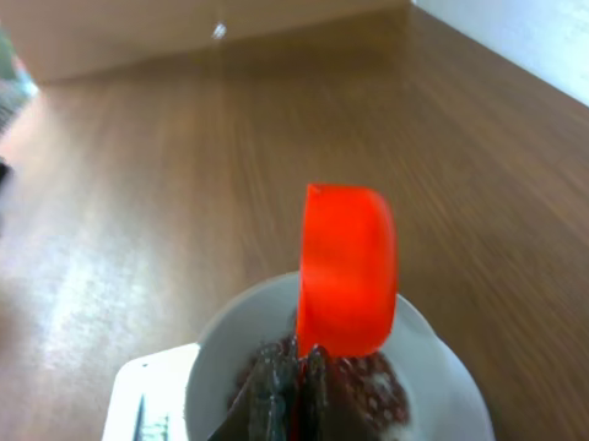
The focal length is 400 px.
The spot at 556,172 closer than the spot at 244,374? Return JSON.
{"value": false}
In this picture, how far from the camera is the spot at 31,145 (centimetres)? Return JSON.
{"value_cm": 62.0}
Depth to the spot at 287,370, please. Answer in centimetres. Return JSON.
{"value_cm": 7.8}
